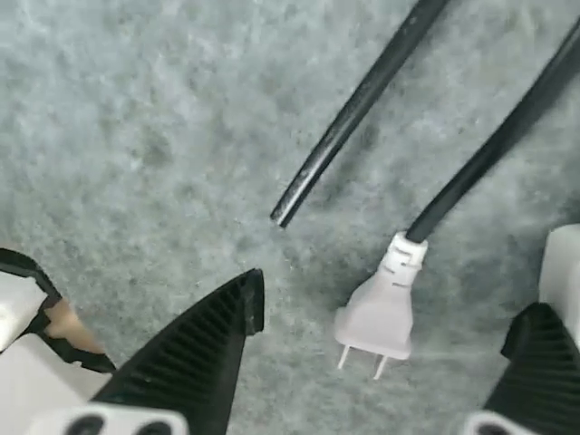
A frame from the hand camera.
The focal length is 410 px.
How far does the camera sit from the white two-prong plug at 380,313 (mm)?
Measured from the camera, the white two-prong plug at 380,313 is 130 millimetres away.
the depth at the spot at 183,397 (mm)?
The photo places the spot at 183,397 at a depth of 84 millimetres.
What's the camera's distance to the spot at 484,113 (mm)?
The spot at 484,113 appears at a camera distance of 103 millimetres.
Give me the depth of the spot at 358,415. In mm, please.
The camera depth at the spot at 358,415 is 175 millimetres.
